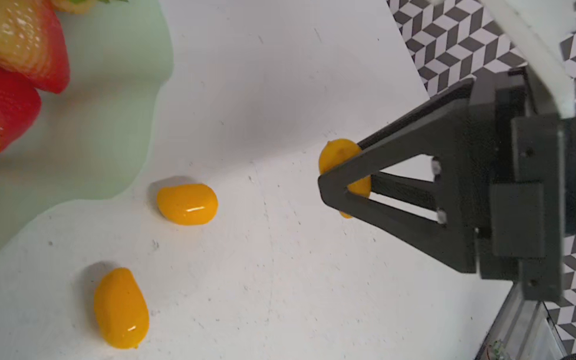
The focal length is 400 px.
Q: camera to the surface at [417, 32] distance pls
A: Maybe 669 mm.
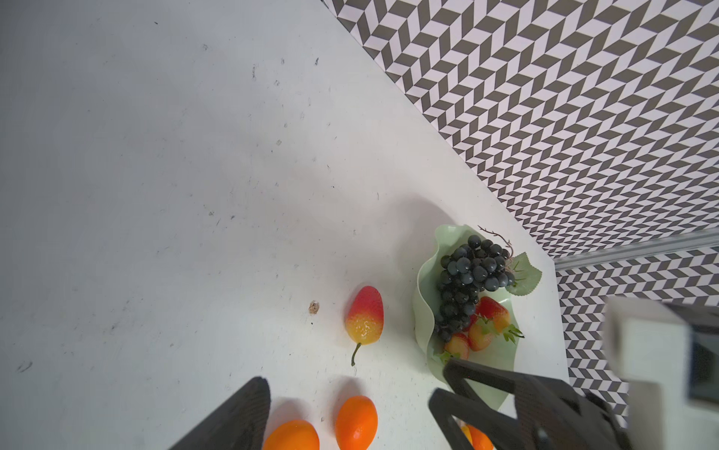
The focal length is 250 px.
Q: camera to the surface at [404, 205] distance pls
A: Maybe 369 mm.
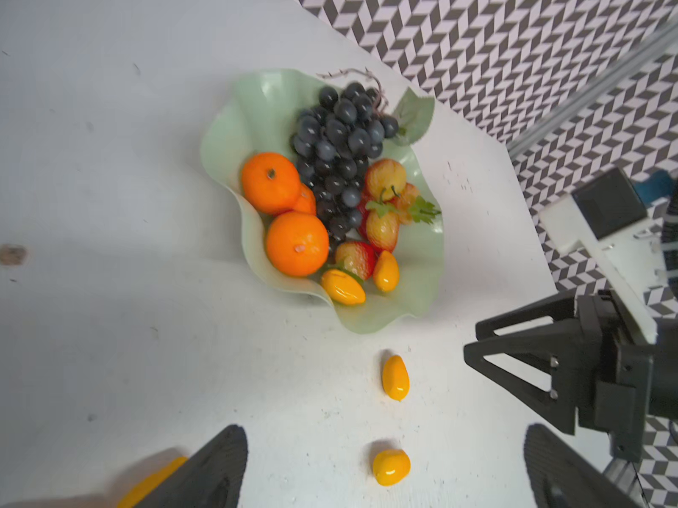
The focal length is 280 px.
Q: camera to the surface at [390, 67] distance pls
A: Maybe 523 mm.
